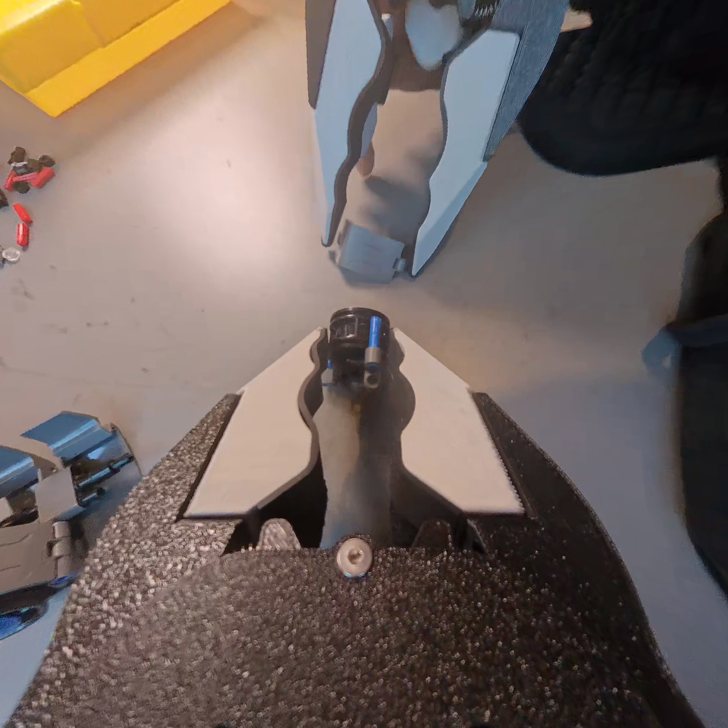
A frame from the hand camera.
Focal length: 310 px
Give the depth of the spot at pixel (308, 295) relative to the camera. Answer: 18.5 cm.
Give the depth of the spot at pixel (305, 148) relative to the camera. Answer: 22.1 cm.
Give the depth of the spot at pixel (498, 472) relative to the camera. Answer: 7.1 cm.
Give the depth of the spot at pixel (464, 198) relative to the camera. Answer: 15.3 cm.
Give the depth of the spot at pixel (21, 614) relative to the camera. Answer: 11.4 cm.
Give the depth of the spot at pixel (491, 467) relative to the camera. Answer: 7.2 cm.
